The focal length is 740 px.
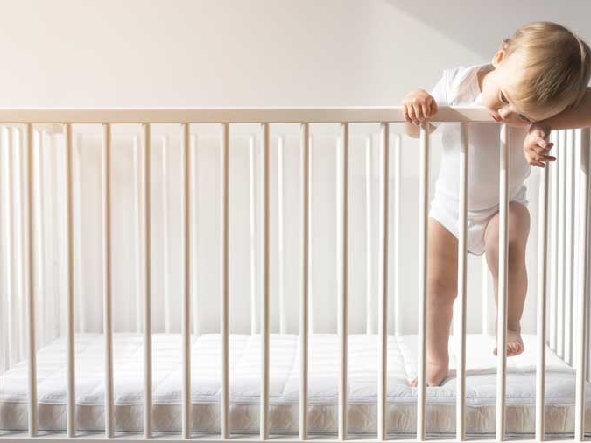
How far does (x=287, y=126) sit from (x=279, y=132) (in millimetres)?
29

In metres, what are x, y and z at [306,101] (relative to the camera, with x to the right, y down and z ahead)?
(0.03, -0.34, 2.09)

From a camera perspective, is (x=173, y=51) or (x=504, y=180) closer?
(x=504, y=180)

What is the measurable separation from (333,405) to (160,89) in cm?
111

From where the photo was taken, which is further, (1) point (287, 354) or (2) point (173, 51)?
(2) point (173, 51)

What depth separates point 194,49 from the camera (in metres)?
2.09

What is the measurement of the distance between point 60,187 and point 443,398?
130cm

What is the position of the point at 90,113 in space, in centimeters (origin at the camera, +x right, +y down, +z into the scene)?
(-36, -19, 128)

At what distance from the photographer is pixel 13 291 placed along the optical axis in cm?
180

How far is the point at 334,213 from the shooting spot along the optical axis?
2.12 meters

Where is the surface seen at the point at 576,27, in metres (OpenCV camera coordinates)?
(0.77, -0.53, 2.01)

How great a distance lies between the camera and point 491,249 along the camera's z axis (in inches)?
57.8

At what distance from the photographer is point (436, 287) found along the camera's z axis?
4.90 ft

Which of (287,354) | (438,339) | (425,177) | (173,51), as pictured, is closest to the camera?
(425,177)

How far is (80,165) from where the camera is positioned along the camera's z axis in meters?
2.09

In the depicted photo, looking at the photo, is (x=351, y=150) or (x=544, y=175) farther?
(x=351, y=150)

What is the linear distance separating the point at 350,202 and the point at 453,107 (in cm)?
88

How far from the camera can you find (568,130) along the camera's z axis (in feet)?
5.48

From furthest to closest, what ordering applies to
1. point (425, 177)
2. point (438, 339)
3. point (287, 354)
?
1. point (287, 354)
2. point (438, 339)
3. point (425, 177)

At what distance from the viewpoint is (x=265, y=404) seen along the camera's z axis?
4.33 ft

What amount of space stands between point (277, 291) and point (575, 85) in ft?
3.83

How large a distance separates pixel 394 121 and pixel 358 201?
0.85 meters

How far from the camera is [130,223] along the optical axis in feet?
7.04
